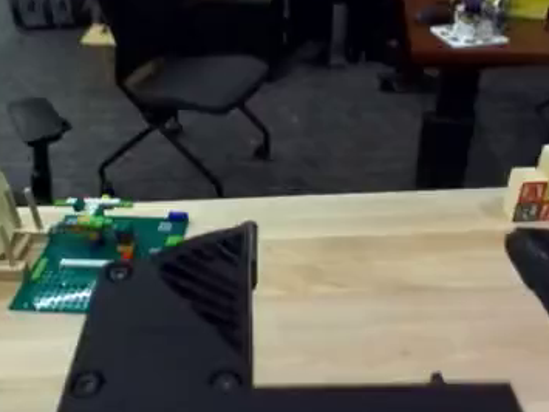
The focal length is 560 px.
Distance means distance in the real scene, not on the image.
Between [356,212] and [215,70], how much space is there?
1.379 metres

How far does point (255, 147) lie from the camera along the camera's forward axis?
2.364 meters

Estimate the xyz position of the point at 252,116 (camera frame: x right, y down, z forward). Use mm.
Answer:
(-92, -374, 2351)

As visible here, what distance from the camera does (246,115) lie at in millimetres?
2348

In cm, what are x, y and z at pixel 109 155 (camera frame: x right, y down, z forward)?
(-70.0, -21.3, 235.5)

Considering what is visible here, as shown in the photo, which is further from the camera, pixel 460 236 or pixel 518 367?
pixel 460 236

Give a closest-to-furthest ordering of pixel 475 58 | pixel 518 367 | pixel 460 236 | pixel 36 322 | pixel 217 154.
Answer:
1. pixel 518 367
2. pixel 36 322
3. pixel 460 236
4. pixel 475 58
5. pixel 217 154

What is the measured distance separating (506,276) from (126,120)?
7.372 feet

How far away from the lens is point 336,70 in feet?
9.597

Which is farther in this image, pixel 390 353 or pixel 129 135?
pixel 129 135

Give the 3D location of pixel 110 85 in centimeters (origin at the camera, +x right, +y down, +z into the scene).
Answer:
(-83.8, -61.2, 283.2)

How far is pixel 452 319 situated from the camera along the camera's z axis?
54.2 cm

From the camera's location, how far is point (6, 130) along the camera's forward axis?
252.1 centimetres

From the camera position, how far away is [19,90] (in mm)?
2812

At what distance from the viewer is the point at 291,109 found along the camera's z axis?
2.607 m

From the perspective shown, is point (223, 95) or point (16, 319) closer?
point (16, 319)

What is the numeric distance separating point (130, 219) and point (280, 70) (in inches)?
94.45

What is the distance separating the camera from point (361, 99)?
2.684 meters

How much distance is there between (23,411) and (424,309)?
0.369 m

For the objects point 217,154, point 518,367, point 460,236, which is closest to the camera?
point 518,367

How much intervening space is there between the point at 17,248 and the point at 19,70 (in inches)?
107.35

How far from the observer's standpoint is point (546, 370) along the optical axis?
19.73 inches

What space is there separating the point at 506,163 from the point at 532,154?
137mm
